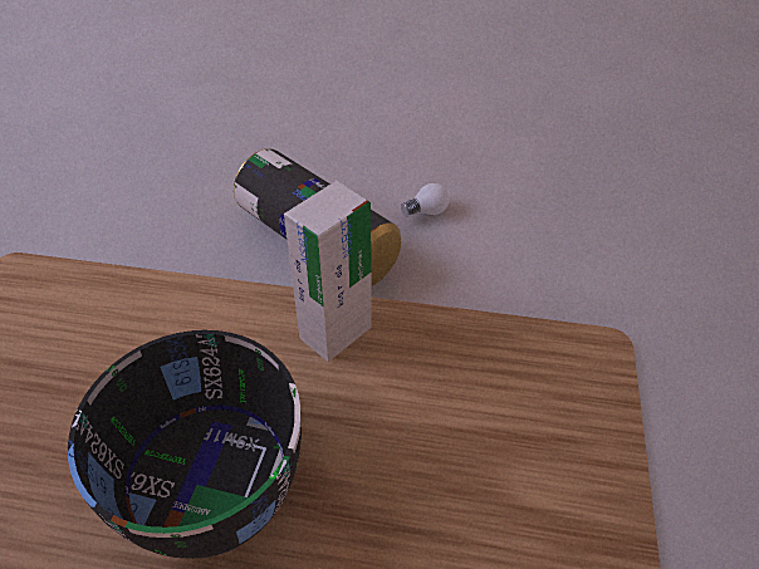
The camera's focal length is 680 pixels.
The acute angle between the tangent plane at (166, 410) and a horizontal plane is 71 deg.
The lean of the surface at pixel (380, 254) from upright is 0 deg.
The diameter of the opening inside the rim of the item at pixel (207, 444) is 4.3 inches.
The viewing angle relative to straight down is 42 deg.
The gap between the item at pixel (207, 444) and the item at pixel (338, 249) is 1.9 inches.
